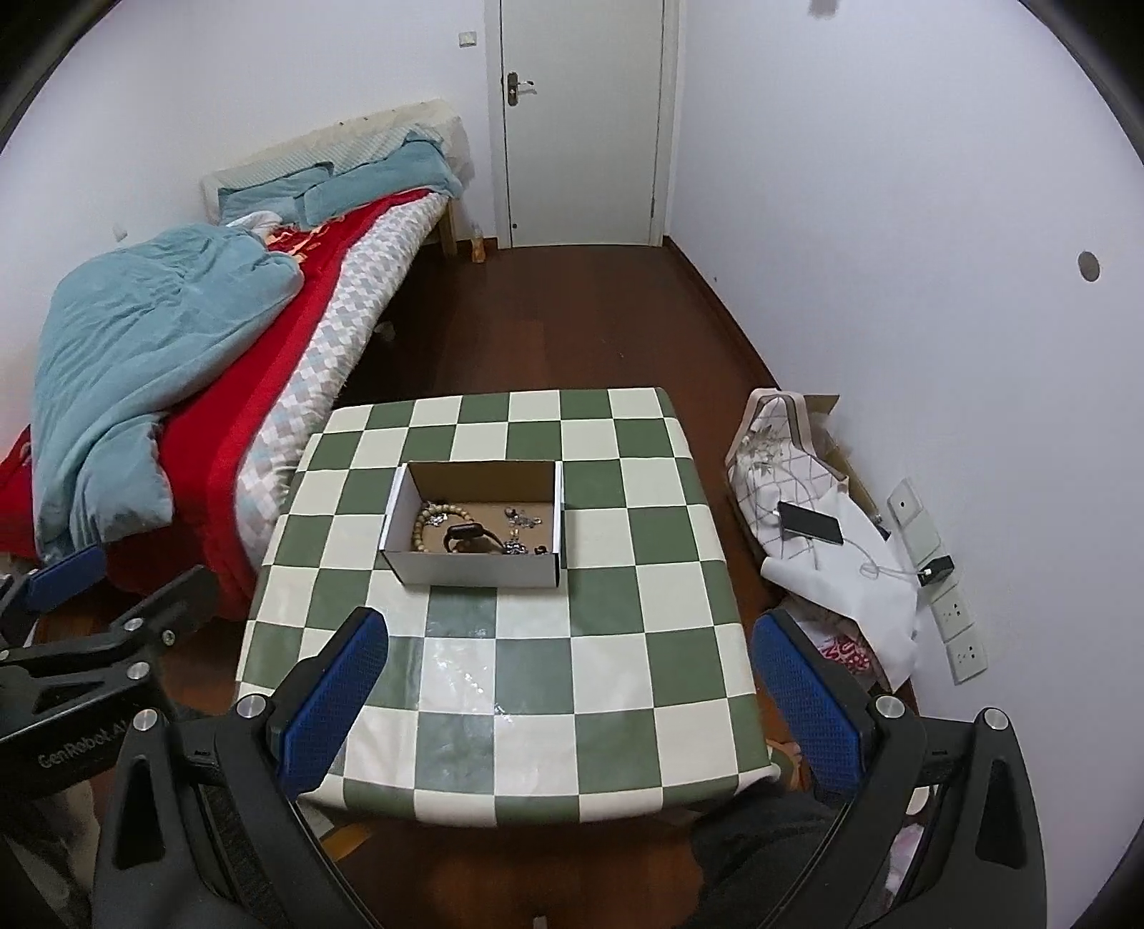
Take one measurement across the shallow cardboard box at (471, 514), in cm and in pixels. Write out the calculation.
Actual size ≈ 13.2 cm
Endpoints: (471, 462), (471, 586)
Size in the image = 586 - 462 = 124 px
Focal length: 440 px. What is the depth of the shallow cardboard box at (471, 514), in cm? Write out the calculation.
Distance from the camera = focal length * actual size / size in the image = 440 * 13.2 / 124 = 46.8 cm
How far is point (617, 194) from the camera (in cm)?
189.7
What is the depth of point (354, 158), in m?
1.486
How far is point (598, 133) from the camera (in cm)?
162.0
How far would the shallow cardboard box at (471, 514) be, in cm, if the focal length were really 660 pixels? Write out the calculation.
Distance from the camera = focal length * actual size / size in the image = 660 * 13.2 / 124 = 70.3 cm
